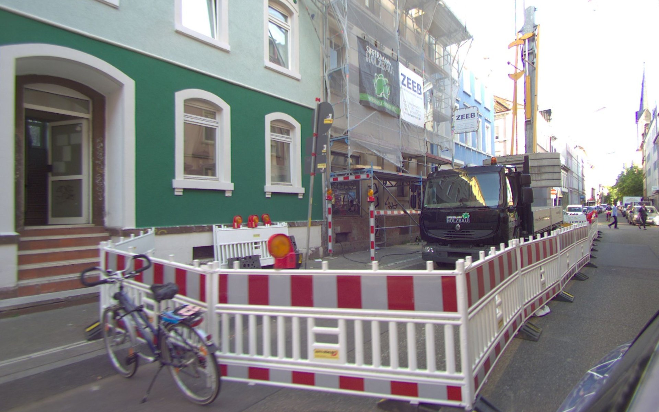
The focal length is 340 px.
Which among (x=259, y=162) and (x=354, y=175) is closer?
(x=259, y=162)

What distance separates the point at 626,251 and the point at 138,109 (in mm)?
14460

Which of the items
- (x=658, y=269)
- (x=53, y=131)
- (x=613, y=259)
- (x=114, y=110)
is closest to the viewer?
(x=114, y=110)

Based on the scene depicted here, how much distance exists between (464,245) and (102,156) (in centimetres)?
811

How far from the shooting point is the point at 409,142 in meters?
14.8

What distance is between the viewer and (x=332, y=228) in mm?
10122

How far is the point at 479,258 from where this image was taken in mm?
7720

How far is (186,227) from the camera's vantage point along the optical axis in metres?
7.06

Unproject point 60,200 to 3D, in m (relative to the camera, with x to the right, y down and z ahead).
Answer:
(-6.01, -0.04, 7.74)

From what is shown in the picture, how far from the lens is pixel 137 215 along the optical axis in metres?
6.40

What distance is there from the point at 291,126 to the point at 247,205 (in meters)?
2.75

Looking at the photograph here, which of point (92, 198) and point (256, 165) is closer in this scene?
point (92, 198)

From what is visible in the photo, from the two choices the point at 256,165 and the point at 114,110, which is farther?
the point at 256,165

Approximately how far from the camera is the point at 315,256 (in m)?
9.95

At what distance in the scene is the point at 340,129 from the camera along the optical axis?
10860 mm

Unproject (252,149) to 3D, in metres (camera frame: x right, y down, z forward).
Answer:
(-1.80, -1.24, 8.42)

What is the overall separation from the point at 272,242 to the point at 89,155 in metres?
4.24

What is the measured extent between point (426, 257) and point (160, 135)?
6690 millimetres

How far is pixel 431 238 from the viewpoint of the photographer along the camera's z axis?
8.55 metres

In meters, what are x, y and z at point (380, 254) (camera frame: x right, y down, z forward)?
(1.73, 1.58, 10.77)

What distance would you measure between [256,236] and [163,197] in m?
2.29

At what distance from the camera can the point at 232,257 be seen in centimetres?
741

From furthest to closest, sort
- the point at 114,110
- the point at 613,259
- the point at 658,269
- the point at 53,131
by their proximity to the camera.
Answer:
the point at 613,259, the point at 658,269, the point at 53,131, the point at 114,110
